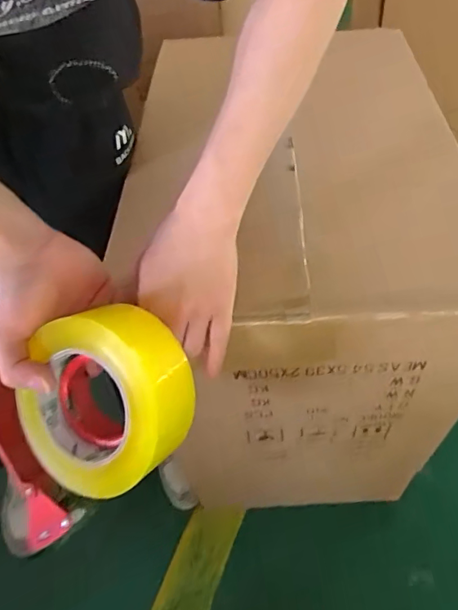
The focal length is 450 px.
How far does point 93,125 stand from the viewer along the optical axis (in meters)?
0.51

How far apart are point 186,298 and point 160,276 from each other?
28mm

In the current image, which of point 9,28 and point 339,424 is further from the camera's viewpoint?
point 339,424

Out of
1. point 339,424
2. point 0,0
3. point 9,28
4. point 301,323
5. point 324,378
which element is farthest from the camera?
point 339,424

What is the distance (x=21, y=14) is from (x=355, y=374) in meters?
0.43

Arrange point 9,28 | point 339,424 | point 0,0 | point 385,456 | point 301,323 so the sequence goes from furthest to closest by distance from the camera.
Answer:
1. point 385,456
2. point 339,424
3. point 301,323
4. point 9,28
5. point 0,0

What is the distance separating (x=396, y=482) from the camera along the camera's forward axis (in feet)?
2.89

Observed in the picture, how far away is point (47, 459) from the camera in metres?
0.37

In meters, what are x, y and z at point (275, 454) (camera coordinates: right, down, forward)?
(0.074, 0.216, 0.716)

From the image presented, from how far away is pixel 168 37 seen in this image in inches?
28.15

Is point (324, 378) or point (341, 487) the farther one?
point (341, 487)

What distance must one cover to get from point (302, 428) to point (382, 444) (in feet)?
0.46

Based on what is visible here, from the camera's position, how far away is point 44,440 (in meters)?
0.38

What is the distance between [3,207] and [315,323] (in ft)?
0.90

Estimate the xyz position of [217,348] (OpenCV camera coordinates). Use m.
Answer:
(-0.008, 0.034, 0.413)

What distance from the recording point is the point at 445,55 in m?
1.26

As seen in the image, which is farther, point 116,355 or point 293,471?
point 293,471

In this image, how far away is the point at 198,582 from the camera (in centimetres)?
94.9

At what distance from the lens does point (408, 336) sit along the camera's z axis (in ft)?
1.40

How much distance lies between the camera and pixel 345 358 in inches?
18.29

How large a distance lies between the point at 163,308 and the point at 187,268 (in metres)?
0.04

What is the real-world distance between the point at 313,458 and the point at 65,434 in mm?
464

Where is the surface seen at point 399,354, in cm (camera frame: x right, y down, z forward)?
(17.3, 4.8, 45.6)
